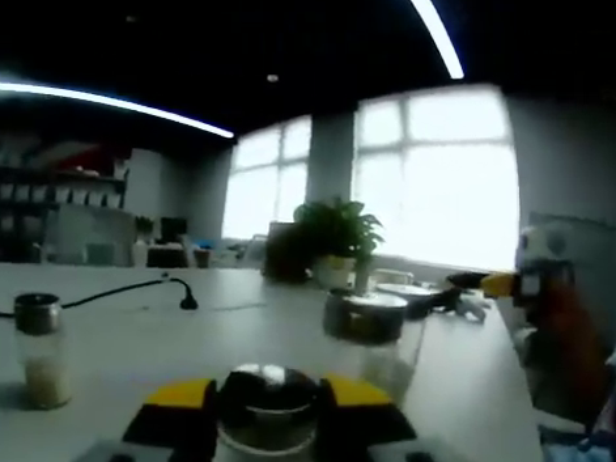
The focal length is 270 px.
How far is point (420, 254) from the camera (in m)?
2.206
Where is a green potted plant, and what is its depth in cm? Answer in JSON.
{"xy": [339, 233], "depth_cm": 101.8}
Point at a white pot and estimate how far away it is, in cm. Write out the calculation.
Pixel: (331, 270)
Endpoints: (313, 272), (352, 272)
Apparent size = 352 - 313 = 39 px
Actual size: about 14.9 cm
Depth = focal length * actual size / apparent size = 270 * 14.9 / 39 = 103.2 cm
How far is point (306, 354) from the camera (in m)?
0.368
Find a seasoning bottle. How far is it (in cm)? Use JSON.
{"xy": [37, 312], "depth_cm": 14.3}
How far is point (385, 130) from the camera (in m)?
2.463
